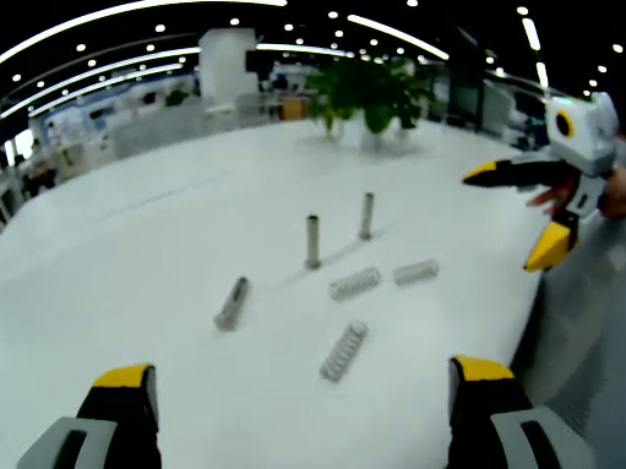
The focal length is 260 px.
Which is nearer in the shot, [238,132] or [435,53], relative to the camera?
[238,132]

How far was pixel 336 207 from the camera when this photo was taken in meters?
0.396

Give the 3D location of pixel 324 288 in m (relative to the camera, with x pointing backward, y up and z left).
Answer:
(-0.247, -0.052, -0.011)

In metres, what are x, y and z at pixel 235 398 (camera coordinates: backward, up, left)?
(-0.149, -0.113, 0.052)

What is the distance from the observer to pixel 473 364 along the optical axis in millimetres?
84

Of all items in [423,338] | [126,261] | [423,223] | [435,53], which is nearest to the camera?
[423,338]

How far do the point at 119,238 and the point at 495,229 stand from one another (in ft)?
1.956

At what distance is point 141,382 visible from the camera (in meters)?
0.070

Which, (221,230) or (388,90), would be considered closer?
(221,230)

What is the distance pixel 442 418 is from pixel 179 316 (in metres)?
0.234

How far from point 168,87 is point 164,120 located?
16.315ft

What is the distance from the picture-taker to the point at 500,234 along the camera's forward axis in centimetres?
33.9

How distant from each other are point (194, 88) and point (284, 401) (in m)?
5.981

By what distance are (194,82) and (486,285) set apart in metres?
6.049

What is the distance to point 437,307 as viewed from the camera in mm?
222

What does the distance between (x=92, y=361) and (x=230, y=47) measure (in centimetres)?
514.0

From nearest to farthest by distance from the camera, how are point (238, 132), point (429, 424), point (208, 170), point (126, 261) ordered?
1. point (429, 424)
2. point (126, 261)
3. point (208, 170)
4. point (238, 132)

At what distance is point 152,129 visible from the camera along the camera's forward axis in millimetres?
862

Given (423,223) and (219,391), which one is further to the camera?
(423,223)

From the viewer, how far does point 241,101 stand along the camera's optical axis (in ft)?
8.906

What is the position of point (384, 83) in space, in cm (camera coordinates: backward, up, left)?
(-57.0, 38.6, -18.6)

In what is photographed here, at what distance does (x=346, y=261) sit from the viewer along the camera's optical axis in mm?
284

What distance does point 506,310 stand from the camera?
21.0 centimetres
